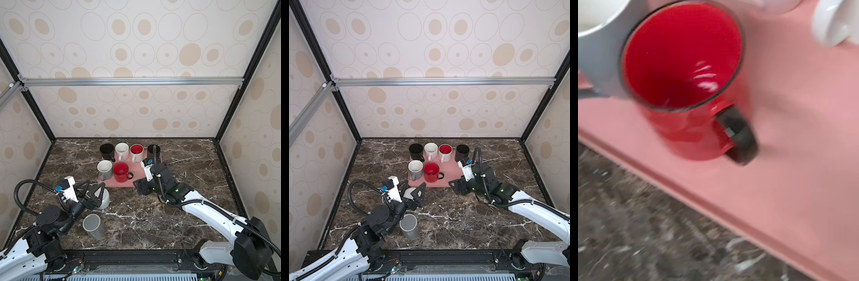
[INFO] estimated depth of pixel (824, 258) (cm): 27
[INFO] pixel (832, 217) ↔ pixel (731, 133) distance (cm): 10
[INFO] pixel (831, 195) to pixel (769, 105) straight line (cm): 9
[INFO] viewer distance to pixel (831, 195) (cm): 29
